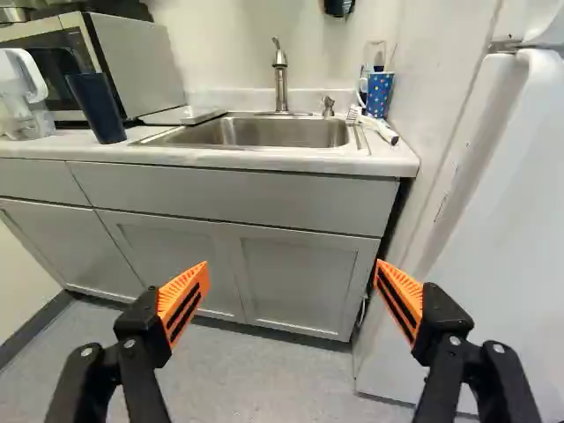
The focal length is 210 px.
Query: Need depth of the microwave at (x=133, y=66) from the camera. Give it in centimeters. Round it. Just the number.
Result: 71
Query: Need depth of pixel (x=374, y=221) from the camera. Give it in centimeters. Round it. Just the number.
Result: 51
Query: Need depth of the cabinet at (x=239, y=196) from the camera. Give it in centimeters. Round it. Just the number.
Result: 54
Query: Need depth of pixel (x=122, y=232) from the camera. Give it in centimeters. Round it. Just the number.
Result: 73
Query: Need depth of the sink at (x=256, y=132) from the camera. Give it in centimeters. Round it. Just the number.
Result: 90
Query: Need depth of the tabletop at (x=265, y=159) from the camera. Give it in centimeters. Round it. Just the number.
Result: 47
